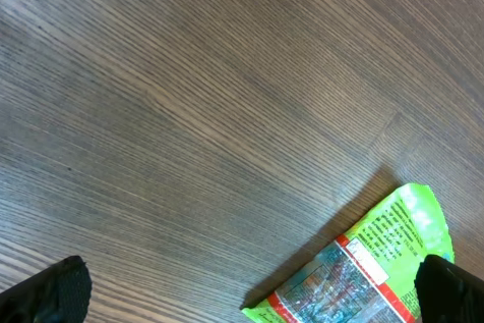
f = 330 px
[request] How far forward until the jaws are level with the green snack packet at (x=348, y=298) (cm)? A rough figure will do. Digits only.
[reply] 12
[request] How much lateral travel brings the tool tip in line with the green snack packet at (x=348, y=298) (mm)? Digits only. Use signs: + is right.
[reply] 77
